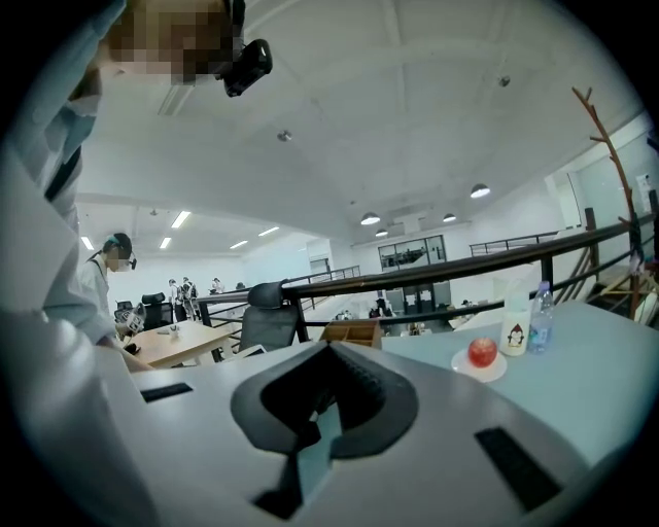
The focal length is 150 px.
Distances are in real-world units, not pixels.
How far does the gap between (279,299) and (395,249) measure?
668.5 cm

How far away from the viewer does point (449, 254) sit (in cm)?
561.8

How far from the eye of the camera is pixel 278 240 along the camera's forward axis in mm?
5836

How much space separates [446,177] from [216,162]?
5.93m

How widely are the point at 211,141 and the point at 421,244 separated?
24.154ft

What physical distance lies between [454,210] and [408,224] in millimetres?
2145

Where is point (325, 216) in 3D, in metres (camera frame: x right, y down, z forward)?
(-0.168, -1.515, 4.696)

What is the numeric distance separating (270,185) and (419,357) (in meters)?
3.26

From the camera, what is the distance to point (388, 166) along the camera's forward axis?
3506 millimetres

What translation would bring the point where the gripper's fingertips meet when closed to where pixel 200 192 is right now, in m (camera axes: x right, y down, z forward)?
(-1.686, -0.988, 1.435)

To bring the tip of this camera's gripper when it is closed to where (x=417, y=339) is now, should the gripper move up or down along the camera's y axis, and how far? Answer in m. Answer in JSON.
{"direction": "down", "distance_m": 0.241}

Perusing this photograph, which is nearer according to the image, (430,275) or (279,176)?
(430,275)

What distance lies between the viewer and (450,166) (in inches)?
130.32

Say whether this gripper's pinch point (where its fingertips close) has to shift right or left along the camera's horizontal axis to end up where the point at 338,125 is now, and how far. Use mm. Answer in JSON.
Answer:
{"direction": "right", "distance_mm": 131}

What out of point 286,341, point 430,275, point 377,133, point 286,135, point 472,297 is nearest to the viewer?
point 430,275

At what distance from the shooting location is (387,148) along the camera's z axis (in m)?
2.89

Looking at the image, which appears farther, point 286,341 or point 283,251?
point 283,251

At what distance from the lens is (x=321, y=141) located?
2.55 meters

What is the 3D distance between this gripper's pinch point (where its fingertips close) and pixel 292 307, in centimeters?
72.1

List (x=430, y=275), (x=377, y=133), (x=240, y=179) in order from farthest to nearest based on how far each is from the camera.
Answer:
(x=377, y=133) > (x=240, y=179) > (x=430, y=275)

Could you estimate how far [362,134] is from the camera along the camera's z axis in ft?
8.08

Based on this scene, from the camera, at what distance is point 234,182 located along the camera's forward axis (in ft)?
6.54

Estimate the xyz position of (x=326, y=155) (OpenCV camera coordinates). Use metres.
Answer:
(-0.095, -2.398, 2.983)

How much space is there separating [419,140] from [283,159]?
9.789 feet

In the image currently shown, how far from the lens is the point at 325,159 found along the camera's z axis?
306.5 cm

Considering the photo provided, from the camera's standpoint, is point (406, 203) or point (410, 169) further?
point (406, 203)

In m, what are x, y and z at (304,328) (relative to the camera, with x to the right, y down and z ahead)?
(-0.165, 0.390, 0.899)
